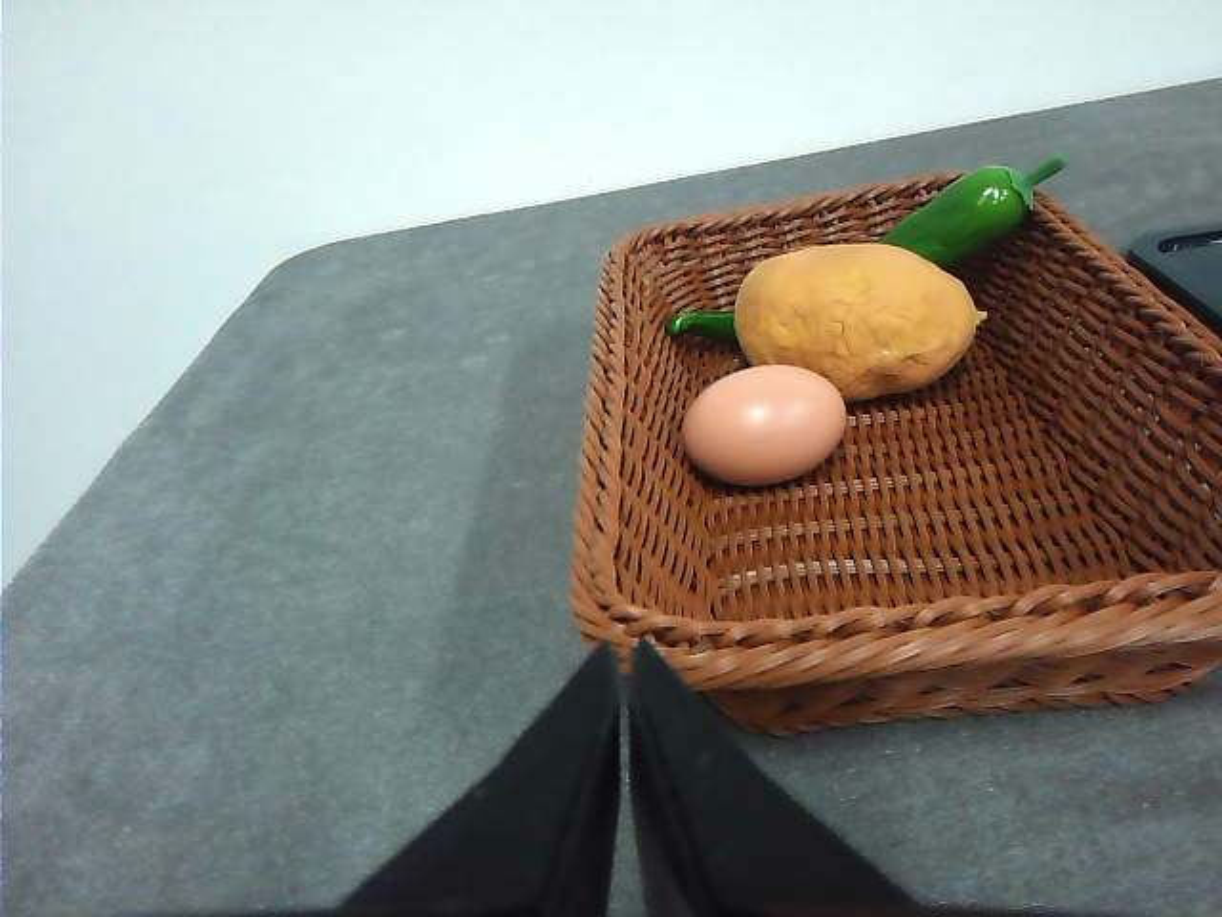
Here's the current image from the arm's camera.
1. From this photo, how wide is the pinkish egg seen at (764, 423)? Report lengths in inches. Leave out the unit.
2.3
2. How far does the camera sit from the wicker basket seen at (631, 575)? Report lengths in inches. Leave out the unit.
9.1
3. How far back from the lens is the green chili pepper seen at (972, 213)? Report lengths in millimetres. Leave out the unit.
361
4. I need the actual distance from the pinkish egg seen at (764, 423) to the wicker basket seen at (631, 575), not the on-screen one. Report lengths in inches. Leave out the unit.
3.6
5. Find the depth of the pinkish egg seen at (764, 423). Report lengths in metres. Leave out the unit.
0.298
